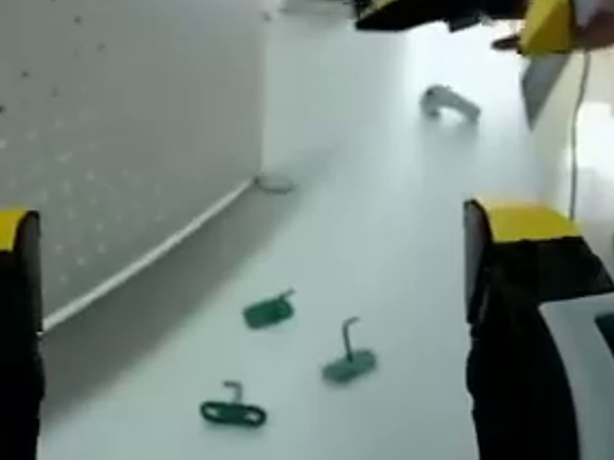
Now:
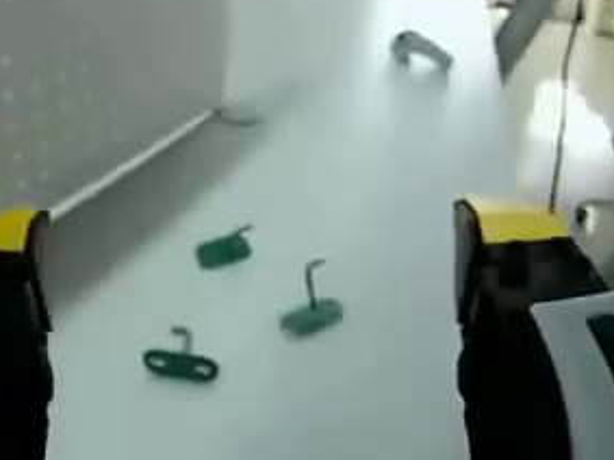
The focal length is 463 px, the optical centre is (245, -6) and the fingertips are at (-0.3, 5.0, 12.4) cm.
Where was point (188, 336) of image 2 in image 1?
[238, 388]
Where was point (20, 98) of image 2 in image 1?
[58, 176]
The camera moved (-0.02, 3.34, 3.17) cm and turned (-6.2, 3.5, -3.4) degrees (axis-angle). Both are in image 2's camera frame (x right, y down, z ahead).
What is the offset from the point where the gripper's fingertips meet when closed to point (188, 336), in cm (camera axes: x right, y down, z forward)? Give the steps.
In image 1: (238, 388)
Lens distortion: too large to triangulate
Depth: about 23.6 cm
Right of the camera: about -3.7 cm
Down from the camera: about 21.9 cm
From the fingertips = (right, down, depth) - fingertips = (-3.7, 21.9, 23.6) - (-0.3, 5.0, 12.4) = (-3.4, 16.9, 11.2) cm
Between the fingers? no
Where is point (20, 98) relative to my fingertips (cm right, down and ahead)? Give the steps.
In image 1: (58, 176)
Lens distortion: too large to triangulate
Depth: about 30.1 cm
Right of the camera: about -16.3 cm
Down from the camera: about 7.5 cm
From the fingertips = (right, down, depth) - fingertips = (-16.3, 7.5, 30.1) - (-0.3, 5.0, 12.4) = (-16.0, 2.5, 17.7) cm
Between the fingers? no
